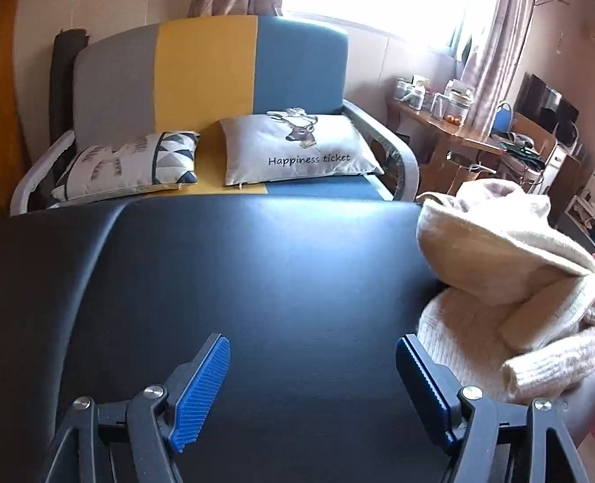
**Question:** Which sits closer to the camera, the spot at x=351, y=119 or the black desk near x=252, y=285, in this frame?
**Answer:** the black desk near x=252, y=285

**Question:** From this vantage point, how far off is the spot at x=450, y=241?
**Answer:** 301 millimetres

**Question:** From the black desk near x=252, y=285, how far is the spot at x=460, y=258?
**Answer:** 260 millimetres

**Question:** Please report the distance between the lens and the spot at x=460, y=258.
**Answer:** 293 millimetres

